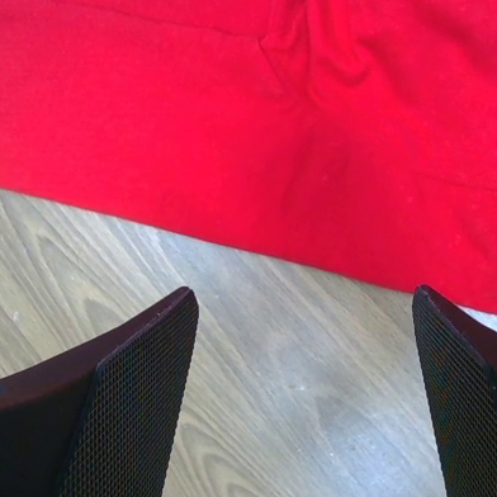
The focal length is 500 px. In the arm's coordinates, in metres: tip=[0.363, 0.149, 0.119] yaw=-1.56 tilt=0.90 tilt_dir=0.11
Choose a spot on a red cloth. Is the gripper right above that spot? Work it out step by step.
Red cloth: at (477, 113)
Going straight down, the gripper lands at: (336, 277)
Offset right in the picture ~ 0.070 m
Offset up in the picture ~ 0.078 m
Picture right, in the arm's axes = (cos(yaw), sin(yaw)) = (cos(-1.56), sin(-1.56)) = (0.011, -1.000)
Picture up, in the arm's axes = (-sin(yaw), cos(yaw)) = (1.000, 0.011)
Move = offset right * picture right + offset up * picture up = 0.070 * (0.011, -1.000) + 0.078 * (1.000, 0.011) = (0.079, -0.069) m
Target = tip + move = (0.363, 0.149) + (0.079, -0.069) = (0.442, 0.080) m
Distance to move = sqrt(0.079**2 + (-0.069)**2) = 0.105 m
Lined up (within 0.02 m)? 0.105 >= 0.02, so no
